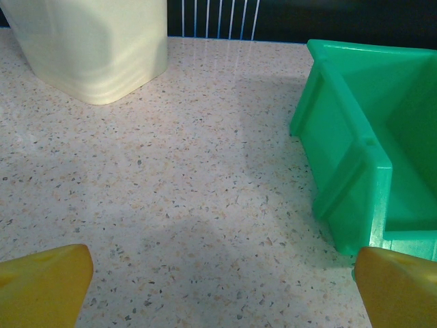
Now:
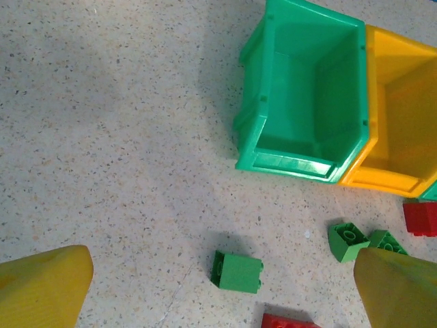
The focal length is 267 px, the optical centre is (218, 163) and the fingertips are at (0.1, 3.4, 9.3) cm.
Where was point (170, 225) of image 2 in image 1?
out of view
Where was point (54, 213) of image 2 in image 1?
out of view
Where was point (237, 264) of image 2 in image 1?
out of view
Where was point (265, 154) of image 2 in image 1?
[402, 241]
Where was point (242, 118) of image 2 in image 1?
[331, 195]
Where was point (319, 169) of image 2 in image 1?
out of view
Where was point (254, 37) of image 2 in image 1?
[306, 97]
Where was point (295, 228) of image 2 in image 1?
out of view
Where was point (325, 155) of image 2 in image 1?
out of view
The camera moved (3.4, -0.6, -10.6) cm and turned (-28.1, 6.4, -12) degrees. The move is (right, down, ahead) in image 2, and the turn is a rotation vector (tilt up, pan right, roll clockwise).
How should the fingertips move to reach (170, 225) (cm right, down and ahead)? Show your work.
Same point in image 1: out of view, so can't triangulate
Depth by eye ≈ 27.0 cm
Right of the camera = (x - centre x) * depth / focal length = (170 - 218) * 27.0 / 267 = -4.9 cm
Down from the camera = (y - centre y) * depth / focal length = (225 - 163) * 27.0 / 267 = 6.3 cm
From the fingertips = (right, down, depth) - fingertips = (-4.9, 6.3, 27.0) - (0.1, 3.4, 9.3) = (-5.0, 2.9, 17.7) cm
If I closed now, would that point be between the fingertips? no
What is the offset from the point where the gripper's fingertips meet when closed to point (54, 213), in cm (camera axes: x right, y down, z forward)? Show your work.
Same point in image 1: out of view, so can't triangulate
Depth by eye ≈ 24.4 cm
Right of the camera ≈ -15.2 cm
Down from the camera ≈ 4.6 cm
From the fingertips = (right, down, depth) - fingertips = (-15.2, 4.6, 24.4) - (0.1, 3.4, 9.3) = (-15.3, 1.2, 15.1) cm
If I closed now, would that point be between the fingertips? no
